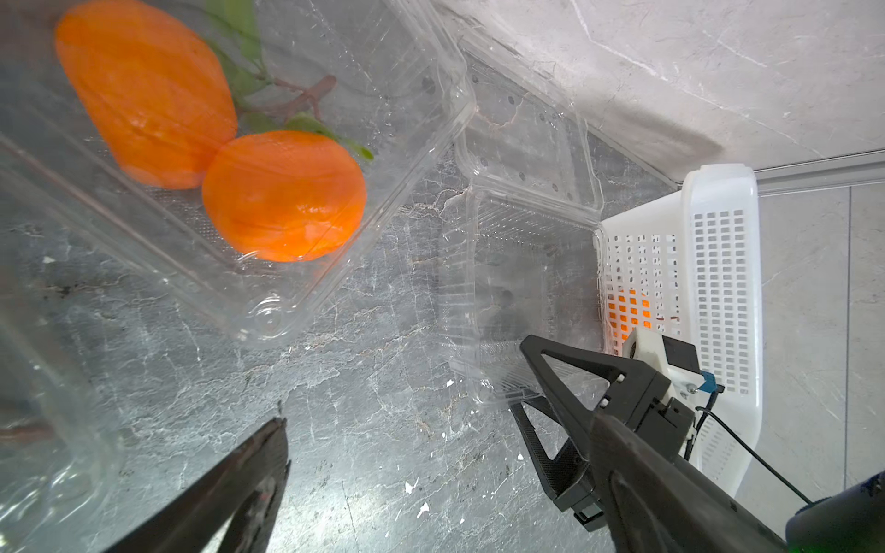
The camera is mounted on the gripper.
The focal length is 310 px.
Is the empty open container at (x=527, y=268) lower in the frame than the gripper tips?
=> no
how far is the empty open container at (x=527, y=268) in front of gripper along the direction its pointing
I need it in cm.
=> 20.8 centimeters
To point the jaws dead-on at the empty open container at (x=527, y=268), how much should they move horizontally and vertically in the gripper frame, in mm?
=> 85 millimeters right, 52 millimeters down
